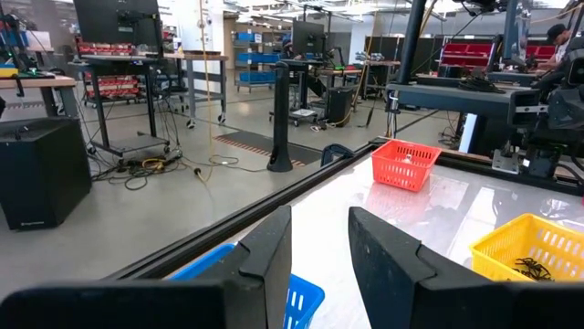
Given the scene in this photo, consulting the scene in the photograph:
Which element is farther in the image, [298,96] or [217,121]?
[298,96]

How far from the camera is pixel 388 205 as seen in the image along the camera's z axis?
0.495m

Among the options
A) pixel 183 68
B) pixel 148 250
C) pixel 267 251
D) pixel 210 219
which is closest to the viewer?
pixel 267 251

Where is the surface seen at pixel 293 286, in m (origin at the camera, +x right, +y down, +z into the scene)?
(-0.001, 0.100, 0.249)

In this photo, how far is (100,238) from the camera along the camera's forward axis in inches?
71.63

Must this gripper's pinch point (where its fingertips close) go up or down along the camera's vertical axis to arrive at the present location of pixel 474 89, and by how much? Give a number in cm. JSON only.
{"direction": "up", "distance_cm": 30.9}

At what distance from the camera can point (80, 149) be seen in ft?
7.661

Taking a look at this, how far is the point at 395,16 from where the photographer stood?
4.862m

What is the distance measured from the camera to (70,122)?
2204 mm

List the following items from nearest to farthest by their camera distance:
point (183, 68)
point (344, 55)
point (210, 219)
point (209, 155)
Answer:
point (210, 219)
point (209, 155)
point (183, 68)
point (344, 55)

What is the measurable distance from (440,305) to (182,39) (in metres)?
4.746

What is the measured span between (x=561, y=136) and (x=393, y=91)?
25.36 inches

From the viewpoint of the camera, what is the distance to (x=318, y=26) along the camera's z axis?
4.245 m

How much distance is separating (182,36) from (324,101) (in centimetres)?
249.7

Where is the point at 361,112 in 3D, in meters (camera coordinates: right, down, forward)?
(1.302, -1.059, 5.732)

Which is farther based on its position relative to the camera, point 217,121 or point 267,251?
point 217,121

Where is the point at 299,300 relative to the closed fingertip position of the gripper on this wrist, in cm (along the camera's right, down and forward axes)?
(-0.6, 9.2, 13.7)

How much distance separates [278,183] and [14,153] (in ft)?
6.111

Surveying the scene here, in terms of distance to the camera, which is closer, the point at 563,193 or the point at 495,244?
the point at 495,244

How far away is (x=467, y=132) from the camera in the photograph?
3.268ft

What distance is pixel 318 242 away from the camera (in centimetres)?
39.0

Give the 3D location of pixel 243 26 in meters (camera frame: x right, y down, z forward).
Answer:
(-0.876, -2.407, 5.011)

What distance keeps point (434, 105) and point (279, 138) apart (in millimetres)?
2015

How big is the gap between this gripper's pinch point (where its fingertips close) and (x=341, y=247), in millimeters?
291

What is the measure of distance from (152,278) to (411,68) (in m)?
1.161

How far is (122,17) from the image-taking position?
8.406 feet

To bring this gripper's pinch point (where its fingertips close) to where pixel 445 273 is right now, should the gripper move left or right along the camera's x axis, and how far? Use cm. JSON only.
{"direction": "right", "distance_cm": 2.1}
